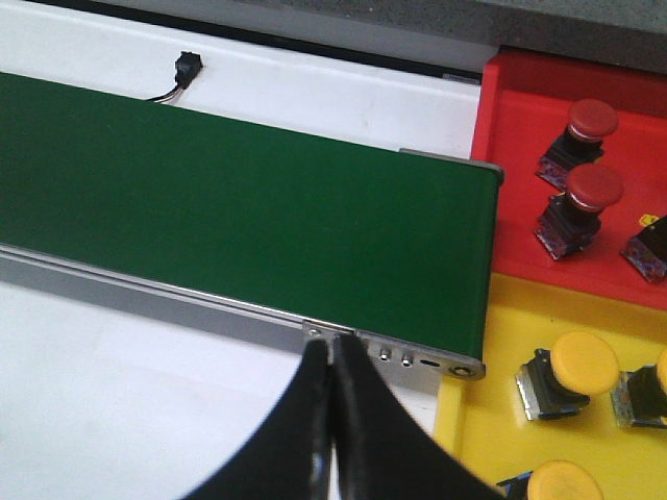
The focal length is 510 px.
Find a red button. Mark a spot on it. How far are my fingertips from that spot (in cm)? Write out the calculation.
Where the fingertips would meet: at (343, 378), depth ≈ 11.7 cm
Red button: at (594, 119), depth ≈ 39.7 cm
Forward = object depth - fingertip depth = 39.7 - 11.7 = 28.0 cm
Right of the fingertips ≈ 20.0 cm
Down from the fingertips ≈ -12.3 cm
Distance = √(forward² + right² + down²) = √(28.0² + 20.0² + (-12.3)²) = 36.5 cm
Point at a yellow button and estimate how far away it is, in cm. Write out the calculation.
Position in the image: (585, 364)
Edge pixels: (555, 373), (614, 353)
Span in the image = √((614 - 555)² + (373 - 353)²) = 62 px
Physical span ≈ 3.7 cm
Depth = focal length × physical span / span in the image = 510 × 3.7 / 62 = 30.4 cm
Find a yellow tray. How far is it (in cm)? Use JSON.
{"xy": [483, 427], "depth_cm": 34.7}
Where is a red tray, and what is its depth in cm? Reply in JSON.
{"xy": [528, 89], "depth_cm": 51.2}
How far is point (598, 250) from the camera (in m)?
0.42
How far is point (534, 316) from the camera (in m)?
0.39
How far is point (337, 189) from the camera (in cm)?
36.9
